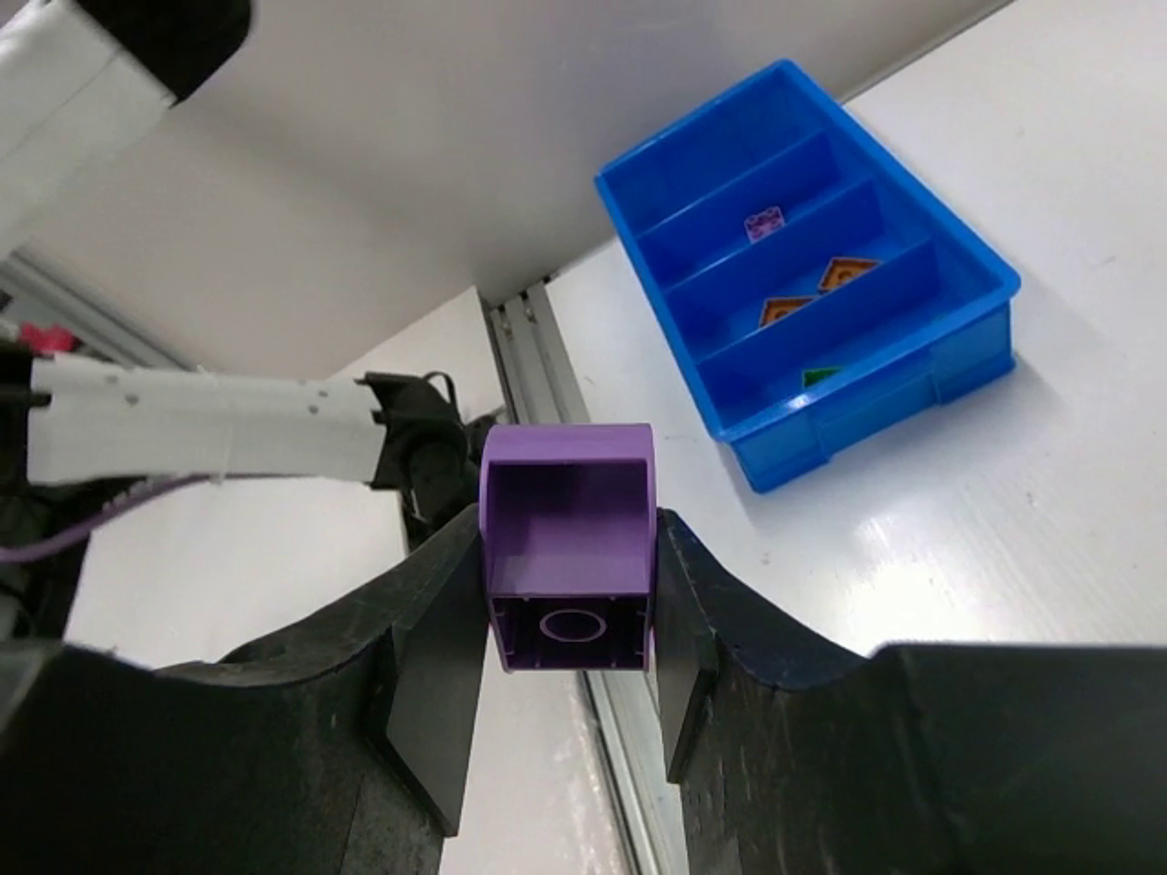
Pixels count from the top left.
Q: Work out how far the purple lego is from the camera's viewpoint. No need to be exact.
A: 14 centimetres.
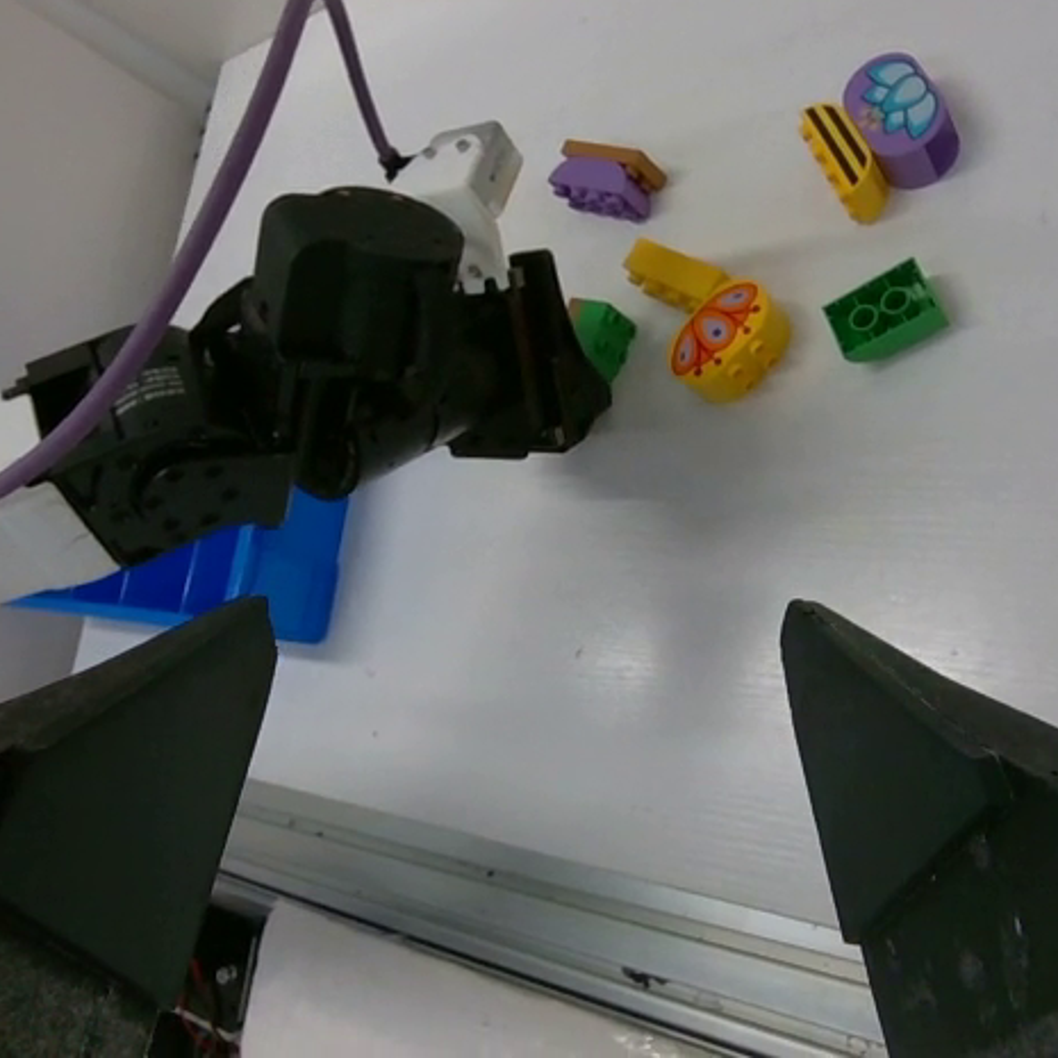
Q: Work out how far the green brick at (886, 317) is from the camera's viewpoint. No need to be exact.
A: 42 centimetres.
